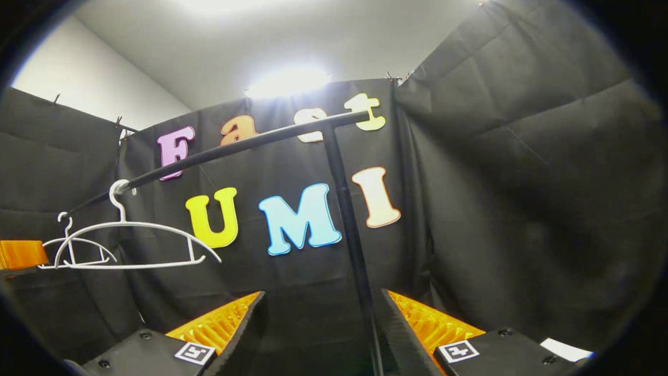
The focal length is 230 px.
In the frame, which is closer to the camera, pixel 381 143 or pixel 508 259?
pixel 508 259

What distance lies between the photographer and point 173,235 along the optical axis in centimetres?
92.6

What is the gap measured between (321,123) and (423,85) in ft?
3.164

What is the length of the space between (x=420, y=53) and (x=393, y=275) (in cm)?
312.8

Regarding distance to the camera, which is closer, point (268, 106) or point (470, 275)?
point (470, 275)

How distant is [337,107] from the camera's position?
1.191 metres

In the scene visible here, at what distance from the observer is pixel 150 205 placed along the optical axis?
966 mm

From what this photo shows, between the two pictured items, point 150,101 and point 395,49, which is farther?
point 395,49

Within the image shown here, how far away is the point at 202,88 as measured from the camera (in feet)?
7.840

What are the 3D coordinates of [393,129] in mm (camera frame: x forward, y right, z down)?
(1129, 312, -346)

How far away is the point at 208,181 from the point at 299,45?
86.04 inches

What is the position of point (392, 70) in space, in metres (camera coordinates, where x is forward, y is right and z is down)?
(2.783, 0.843, -1.901)

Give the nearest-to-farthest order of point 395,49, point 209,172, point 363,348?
1. point 363,348
2. point 209,172
3. point 395,49

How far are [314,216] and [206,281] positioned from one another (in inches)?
24.61

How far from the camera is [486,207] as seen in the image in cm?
66.6

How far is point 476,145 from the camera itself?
67.7cm

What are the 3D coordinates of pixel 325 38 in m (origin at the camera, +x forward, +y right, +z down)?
(2.122, -0.074, -1.982)

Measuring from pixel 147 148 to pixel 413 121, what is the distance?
1555 millimetres

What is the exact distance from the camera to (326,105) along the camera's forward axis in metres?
1.193

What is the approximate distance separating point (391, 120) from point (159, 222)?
1.390 m

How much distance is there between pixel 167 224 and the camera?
951 mm

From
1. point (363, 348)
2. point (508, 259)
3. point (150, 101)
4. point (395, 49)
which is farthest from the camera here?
point (395, 49)

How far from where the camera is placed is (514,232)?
0.554m
